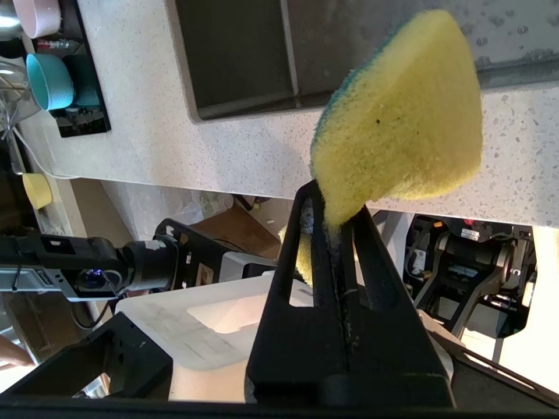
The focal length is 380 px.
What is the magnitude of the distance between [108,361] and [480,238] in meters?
0.91

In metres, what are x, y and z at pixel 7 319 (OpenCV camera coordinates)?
(-0.902, 0.364, 1.267)

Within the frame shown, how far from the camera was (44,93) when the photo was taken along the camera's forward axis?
0.80 m

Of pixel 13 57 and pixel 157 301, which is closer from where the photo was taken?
pixel 157 301

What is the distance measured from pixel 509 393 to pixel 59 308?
4.507 feet

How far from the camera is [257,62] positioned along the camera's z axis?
61.9cm

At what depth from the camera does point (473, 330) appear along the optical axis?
1101mm

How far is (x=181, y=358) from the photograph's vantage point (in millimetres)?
284

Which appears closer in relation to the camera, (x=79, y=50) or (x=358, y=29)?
(x=358, y=29)

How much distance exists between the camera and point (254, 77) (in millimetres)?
617

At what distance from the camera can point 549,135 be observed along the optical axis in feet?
0.81

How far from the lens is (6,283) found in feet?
1.61

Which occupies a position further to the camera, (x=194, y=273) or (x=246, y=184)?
(x=194, y=273)

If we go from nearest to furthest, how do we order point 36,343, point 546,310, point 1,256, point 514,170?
1. point 514,170
2. point 1,256
3. point 546,310
4. point 36,343

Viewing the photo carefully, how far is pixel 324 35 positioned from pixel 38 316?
1258 mm

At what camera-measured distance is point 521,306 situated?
3.208 ft

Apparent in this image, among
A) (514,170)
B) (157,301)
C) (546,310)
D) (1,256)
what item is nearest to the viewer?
(514,170)

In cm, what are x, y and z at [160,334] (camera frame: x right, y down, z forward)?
(-9.8, 10.3, 31.2)

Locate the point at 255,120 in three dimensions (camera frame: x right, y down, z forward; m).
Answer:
(-0.028, -0.106, 0.447)

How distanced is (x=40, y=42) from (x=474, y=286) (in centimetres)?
118.4

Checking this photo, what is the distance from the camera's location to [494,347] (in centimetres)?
104.4

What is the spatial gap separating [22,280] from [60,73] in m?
0.48

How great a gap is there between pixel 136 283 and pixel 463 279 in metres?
0.80
